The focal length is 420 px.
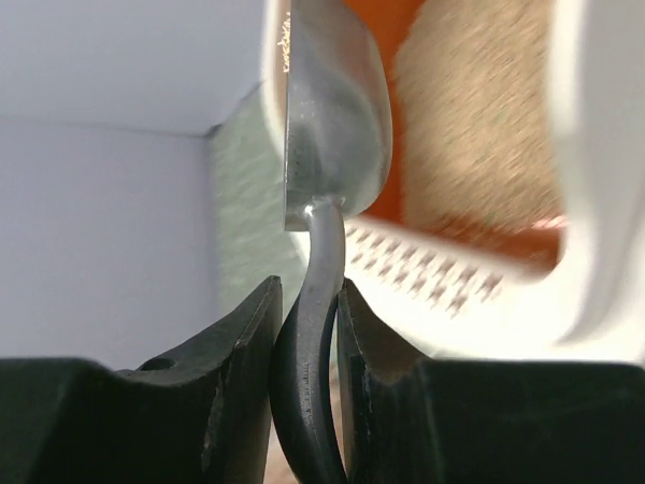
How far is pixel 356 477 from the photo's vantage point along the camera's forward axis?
82 mm

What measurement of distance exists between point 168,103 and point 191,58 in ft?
0.55

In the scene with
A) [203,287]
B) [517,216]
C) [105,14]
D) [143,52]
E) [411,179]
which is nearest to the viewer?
[517,216]

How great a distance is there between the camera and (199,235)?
91.3cm

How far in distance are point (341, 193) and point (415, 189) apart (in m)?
0.26

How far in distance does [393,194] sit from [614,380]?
38.0 cm

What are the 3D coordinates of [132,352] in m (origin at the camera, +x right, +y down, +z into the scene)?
(-0.365, 0.212, 0.812)

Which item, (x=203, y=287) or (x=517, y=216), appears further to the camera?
(x=203, y=287)

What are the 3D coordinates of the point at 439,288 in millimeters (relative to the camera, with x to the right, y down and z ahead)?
(71, 28, 256)

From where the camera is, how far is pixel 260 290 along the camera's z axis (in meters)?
0.12

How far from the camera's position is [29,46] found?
56.7 cm

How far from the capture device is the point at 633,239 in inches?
6.37

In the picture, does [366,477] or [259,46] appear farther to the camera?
[259,46]

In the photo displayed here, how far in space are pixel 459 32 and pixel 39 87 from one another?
26.22 inches

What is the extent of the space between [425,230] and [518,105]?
0.14m

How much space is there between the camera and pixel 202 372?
6.5cm

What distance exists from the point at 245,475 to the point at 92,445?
5.8 cm

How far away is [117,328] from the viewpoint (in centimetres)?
80.4

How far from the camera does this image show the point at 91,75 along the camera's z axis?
0.66 metres

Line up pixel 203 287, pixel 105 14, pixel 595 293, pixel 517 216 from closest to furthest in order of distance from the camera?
pixel 595 293
pixel 517 216
pixel 105 14
pixel 203 287

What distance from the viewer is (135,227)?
0.85m

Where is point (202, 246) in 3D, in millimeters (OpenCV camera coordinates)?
(-259, 10, 914)
